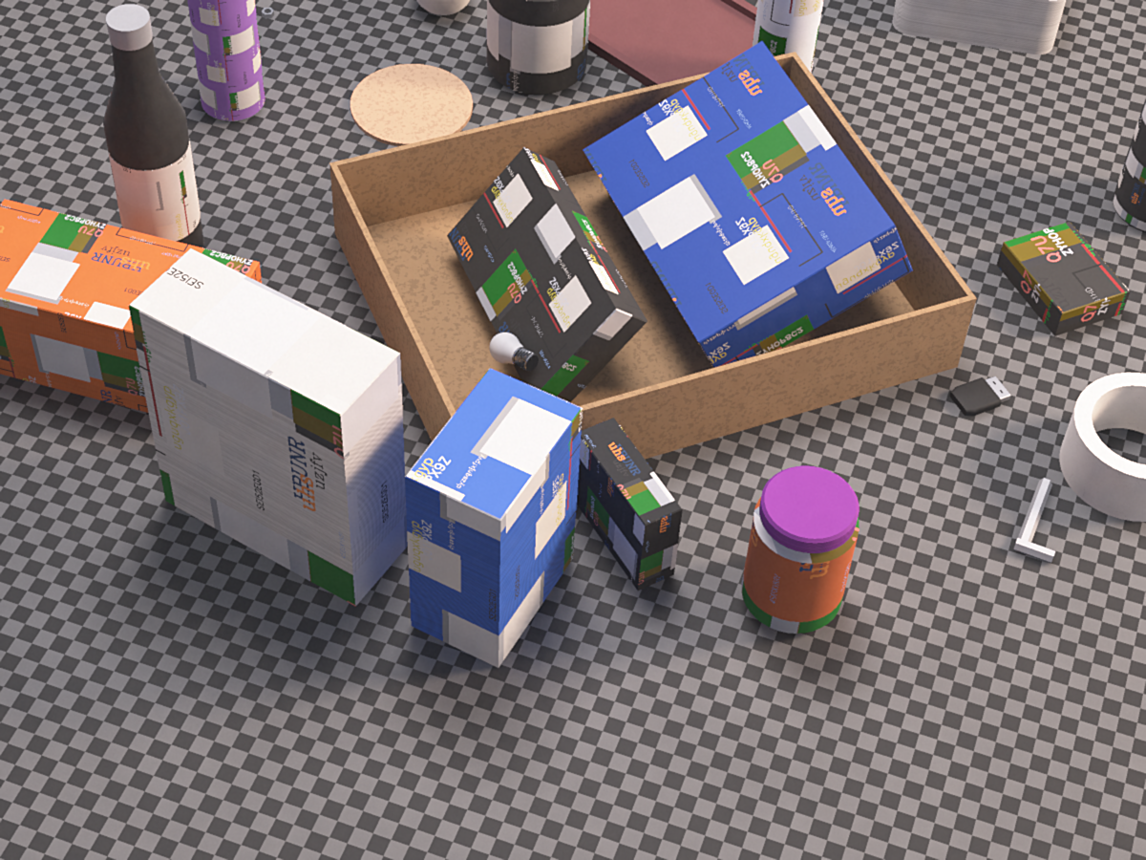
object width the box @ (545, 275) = 0.10 m
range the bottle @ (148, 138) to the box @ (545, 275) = 0.30 m
